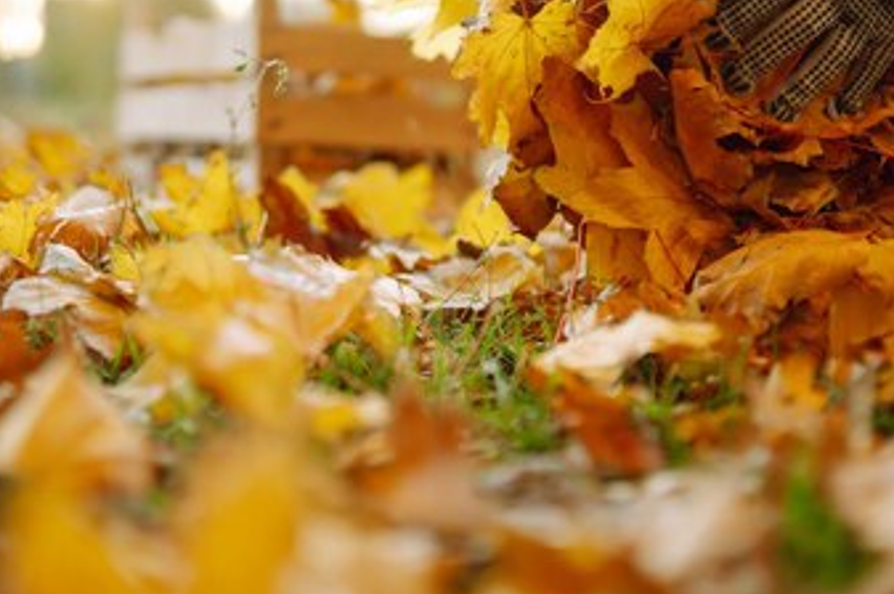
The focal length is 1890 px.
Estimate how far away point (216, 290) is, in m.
1.046
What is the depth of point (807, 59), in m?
1.219
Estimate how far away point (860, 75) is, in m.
1.237
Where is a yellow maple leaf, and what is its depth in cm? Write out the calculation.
Pixel: (781, 271)
Endpoints: (696, 295), (868, 245)
Apparent size = sqrt((868 - 696)^2 + (295 - 245)^2) = 179 px
True size: about 10.9 cm
Depth = focal length * true size / apparent size = 1890 * 10.9 / 179 = 115.1 cm
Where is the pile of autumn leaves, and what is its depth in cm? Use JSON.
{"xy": [712, 149], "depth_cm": 122.2}
